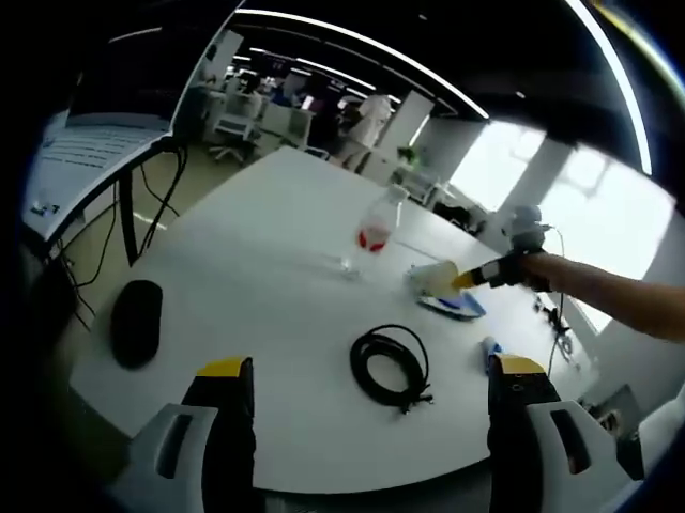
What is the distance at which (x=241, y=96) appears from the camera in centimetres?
187.7

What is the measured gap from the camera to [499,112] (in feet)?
10.761

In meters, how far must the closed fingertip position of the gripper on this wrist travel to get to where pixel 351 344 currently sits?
0.178

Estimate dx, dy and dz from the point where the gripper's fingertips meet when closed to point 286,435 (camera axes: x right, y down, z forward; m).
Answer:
(-0.072, 0.112, 0.035)

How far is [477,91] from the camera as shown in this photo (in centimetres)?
321.6

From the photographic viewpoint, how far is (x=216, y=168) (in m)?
2.028

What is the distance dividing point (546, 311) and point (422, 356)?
126.0cm

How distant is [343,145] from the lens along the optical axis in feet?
8.138

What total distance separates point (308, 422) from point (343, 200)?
63.3 cm

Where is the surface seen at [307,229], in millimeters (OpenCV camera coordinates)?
(-122, -72, 469)

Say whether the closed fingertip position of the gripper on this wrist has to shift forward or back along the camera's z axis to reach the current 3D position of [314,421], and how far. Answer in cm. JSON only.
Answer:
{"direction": "forward", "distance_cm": 6.1}

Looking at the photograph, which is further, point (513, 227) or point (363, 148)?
point (363, 148)

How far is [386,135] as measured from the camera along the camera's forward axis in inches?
201.96

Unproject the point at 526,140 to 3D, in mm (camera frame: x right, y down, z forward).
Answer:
(2666, -2034, 2651)

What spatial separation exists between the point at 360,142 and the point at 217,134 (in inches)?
75.40

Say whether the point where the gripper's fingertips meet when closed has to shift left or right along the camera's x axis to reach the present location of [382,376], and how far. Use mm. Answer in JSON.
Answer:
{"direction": "right", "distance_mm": 25}

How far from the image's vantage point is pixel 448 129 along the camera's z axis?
4.890 metres

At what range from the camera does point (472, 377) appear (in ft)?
1.122

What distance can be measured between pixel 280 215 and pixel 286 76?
4037 millimetres

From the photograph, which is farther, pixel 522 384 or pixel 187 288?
pixel 187 288

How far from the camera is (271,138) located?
2.753m

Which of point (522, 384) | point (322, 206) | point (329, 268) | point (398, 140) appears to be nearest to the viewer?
point (522, 384)

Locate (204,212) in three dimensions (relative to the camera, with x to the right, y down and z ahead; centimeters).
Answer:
(-29.6, -9.4, 33.7)

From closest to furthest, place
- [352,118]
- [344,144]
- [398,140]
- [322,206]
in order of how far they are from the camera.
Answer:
[322,206] < [352,118] < [344,144] < [398,140]

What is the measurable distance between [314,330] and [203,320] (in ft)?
0.463

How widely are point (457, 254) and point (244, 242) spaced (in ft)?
2.590

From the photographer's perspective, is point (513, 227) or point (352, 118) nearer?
point (513, 227)
